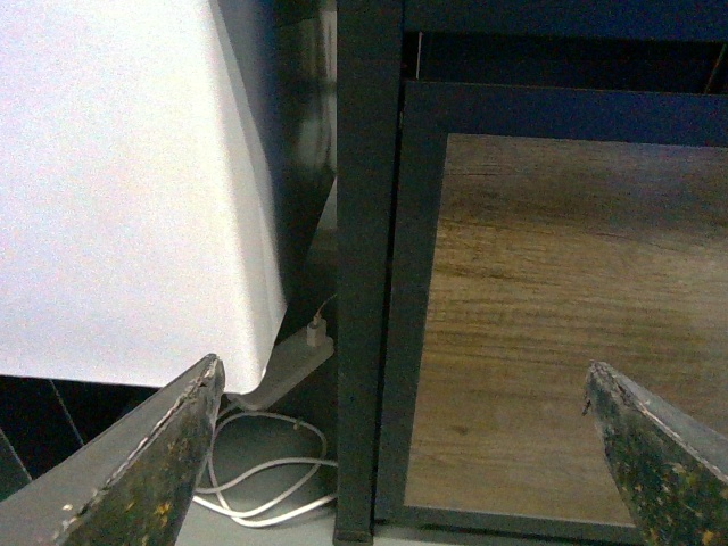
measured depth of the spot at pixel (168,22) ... 23.3 centimetres
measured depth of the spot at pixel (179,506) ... 8.2 centimetres
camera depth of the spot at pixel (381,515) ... 55.0 centimetres
